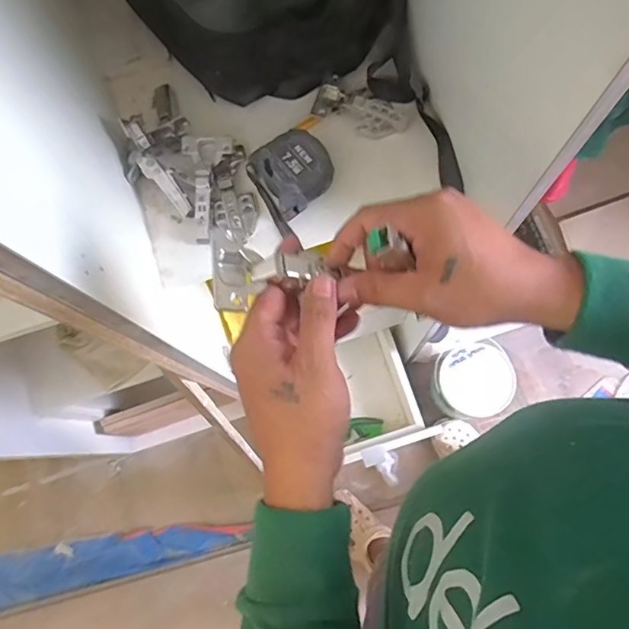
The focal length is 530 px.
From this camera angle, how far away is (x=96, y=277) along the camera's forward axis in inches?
16.52

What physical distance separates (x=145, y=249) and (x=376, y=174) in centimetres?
28.4

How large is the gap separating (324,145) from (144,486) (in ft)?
4.074

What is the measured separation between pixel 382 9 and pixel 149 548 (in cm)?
137.7

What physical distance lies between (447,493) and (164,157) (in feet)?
1.679

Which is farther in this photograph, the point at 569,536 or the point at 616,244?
the point at 616,244

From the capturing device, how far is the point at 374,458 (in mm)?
1218

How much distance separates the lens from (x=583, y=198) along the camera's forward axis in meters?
1.322

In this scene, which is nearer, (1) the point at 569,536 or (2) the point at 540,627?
(2) the point at 540,627

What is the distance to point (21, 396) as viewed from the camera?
3.340 ft

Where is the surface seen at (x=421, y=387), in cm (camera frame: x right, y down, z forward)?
(29.4, 20.2, 145.9)

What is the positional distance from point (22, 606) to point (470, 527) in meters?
1.547

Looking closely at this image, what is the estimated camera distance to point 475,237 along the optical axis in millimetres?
320

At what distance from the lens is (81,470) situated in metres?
1.473

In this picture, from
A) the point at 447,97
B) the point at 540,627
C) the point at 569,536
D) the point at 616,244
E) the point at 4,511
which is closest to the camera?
the point at 540,627

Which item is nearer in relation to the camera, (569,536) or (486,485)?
(569,536)

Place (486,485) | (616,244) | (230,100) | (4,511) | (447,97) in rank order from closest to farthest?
(486,485), (447,97), (230,100), (616,244), (4,511)

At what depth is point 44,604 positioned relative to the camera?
1412 millimetres

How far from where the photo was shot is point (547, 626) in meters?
0.225

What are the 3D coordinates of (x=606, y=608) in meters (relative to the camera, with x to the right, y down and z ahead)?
(0.121, 0.122, 0.220)

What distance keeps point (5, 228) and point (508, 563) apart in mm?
503

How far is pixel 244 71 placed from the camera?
603 mm

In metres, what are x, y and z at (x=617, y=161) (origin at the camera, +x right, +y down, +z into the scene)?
(0.752, -0.378, 1.315)
